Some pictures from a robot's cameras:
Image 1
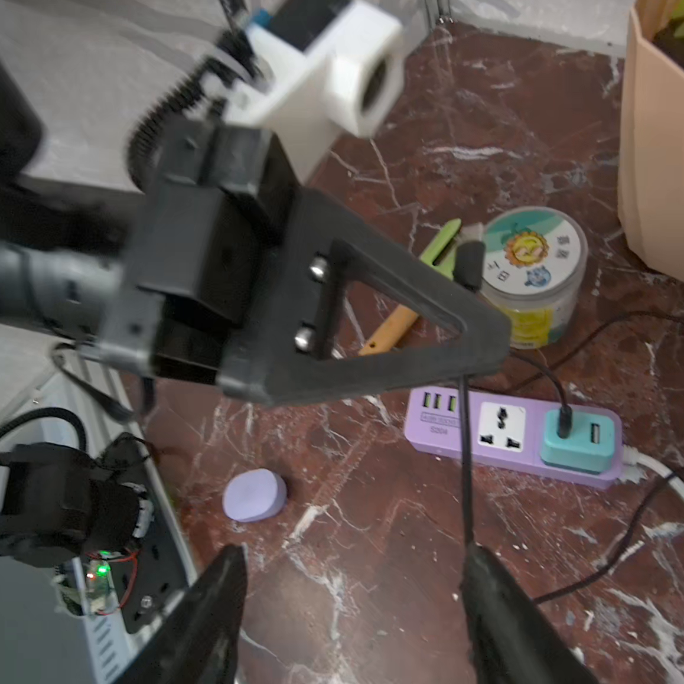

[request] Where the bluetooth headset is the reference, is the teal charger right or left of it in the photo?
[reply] Right.
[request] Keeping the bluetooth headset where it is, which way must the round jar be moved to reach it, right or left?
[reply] Left.
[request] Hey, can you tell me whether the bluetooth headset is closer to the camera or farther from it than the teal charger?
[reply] Farther.
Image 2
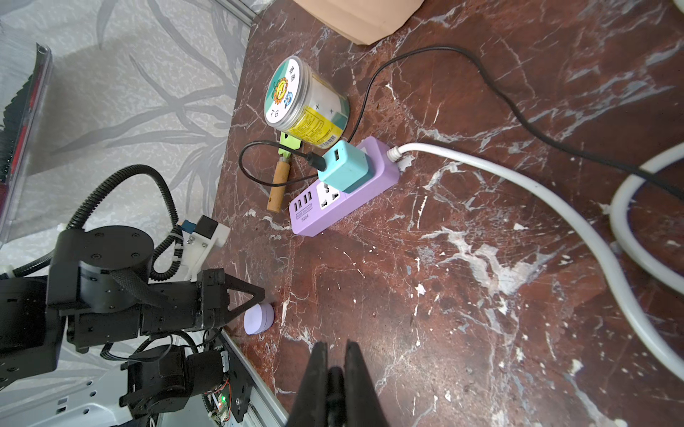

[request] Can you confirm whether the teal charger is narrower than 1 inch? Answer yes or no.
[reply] No.
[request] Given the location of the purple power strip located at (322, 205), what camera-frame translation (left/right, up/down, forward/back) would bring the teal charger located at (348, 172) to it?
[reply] Left: 1.1 inches / down: 1.1 inches / forward: 2.7 inches.
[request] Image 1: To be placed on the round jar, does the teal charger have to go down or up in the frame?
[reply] Up.
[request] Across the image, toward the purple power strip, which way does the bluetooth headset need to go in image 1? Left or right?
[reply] Right.
